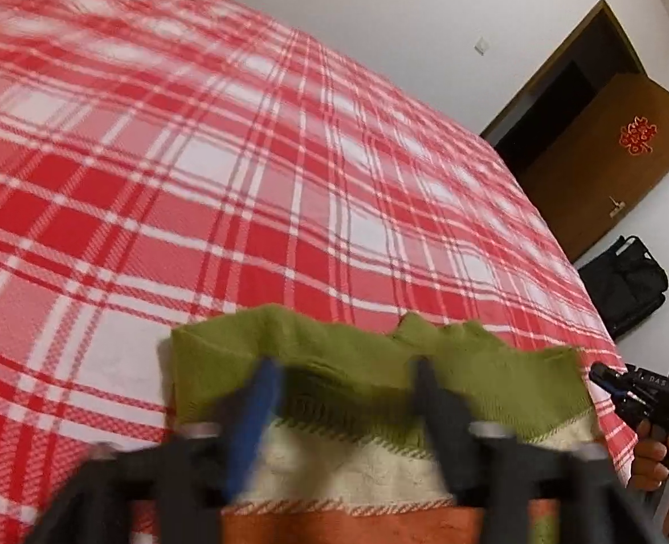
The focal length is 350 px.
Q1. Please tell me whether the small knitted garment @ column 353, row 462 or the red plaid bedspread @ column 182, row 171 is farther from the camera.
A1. the red plaid bedspread

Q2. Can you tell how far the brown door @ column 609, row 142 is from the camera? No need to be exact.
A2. roughly 192 cm

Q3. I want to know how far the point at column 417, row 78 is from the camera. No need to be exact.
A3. roughly 184 cm

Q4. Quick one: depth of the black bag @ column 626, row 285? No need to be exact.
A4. roughly 163 cm

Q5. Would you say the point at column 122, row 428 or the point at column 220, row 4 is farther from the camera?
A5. the point at column 220, row 4

